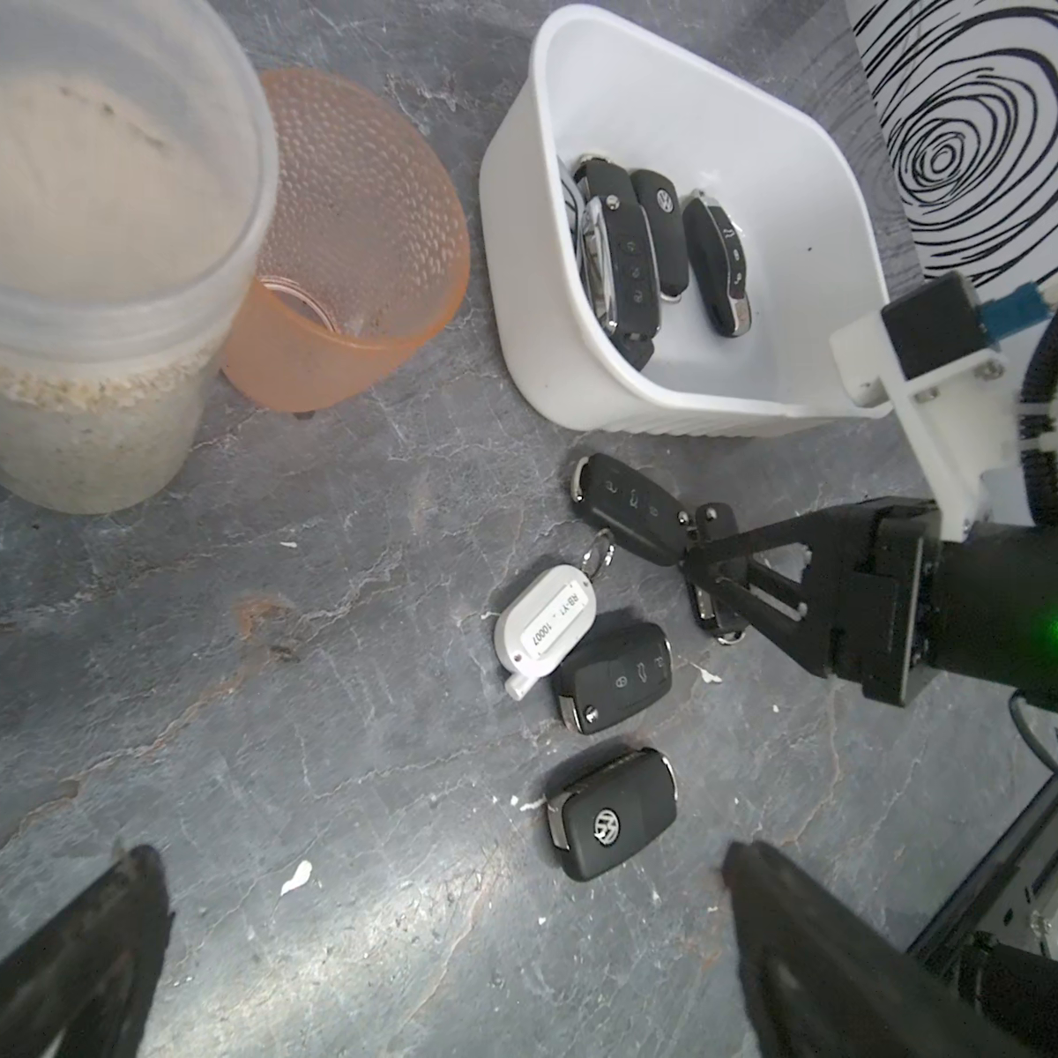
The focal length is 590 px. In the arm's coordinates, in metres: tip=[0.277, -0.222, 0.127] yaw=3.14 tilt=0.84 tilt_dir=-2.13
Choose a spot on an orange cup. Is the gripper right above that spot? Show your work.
Orange cup: at (361, 280)
Spot straight below the gripper: (260, 768)
Gap right in the picture ≈ 0.019 m
Gap up in the picture ≈ 0.158 m
Picture right, in the arm's axes = (cos(yaw), sin(yaw)) = (cos(3.14), sin(3.14)) = (-1.000, 0.002)
Picture up, in the arm's axes = (-sin(yaw), cos(yaw)) = (-0.002, -1.000)
Move = gap right · picture right + gap up · picture up = 0.019 · (-1.000, 0.002) + 0.158 · (-0.002, -1.000) = (-0.019, -0.158) m
Goal = tip + move = (0.277, -0.222) + (-0.019, -0.158) = (0.258, -0.380) m
Length of the move = √((-0.019)² + (-0.158)²) = 0.159 m
Lined up (within 0.02 m)? 0.159 ≥ 0.02, so no
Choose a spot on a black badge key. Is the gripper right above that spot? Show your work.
Black badge key: at (614, 809)
Spot straight below the gripper: (260, 768)
Gap right in the picture ≈ 0.139 m
Gap up in the picture ≈ -0.023 m
Picture right, in the arm's axes = (cos(yaw), sin(yaw)) = (cos(3.14), sin(3.14)) = (-1.000, 0.002)
Picture up, in the arm's axes = (-sin(yaw), cos(yaw)) = (-0.002, -1.000)
Move = gap right · picture right + gap up · picture up = 0.139 · (-1.000, 0.002) + (-0.023) · (-0.002, -1.000) = (-0.139, 0.023) m
Goal = tip + move = (0.277, -0.222) + (-0.139, 0.023) = (0.138, -0.199) m
Length of the move = √((-0.139)² + 0.023²) = 0.141 m
Lined up (within 0.02 m)? 0.141 ≥ 0.02, so no
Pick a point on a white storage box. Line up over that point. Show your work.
White storage box: at (620, 97)
Spot straight below the gripper: (260, 768)
Gap right in the picture ≈ 0.147 m
Gap up in the picture ≈ 0.288 m
Picture right, in the arm's axes = (cos(yaw), sin(yaw)) = (cos(3.14), sin(3.14)) = (-1.000, 0.002)
Picture up, in the arm's axes = (-sin(yaw), cos(yaw)) = (-0.002, -1.000)
Move = gap right · picture right + gap up · picture up = 0.147 · (-1.000, 0.002) + 0.288 · (-0.002, -1.000) = (-0.148, -0.288) m
Goal = tip + move = (0.277, -0.222) + (-0.148, -0.288) = (0.129, -0.510) m
Length of the move = √((-0.148)² + (-0.288)²) = 0.324 m
Lined up already (within 0.02 m)? 0.324 ≥ 0.02, so no
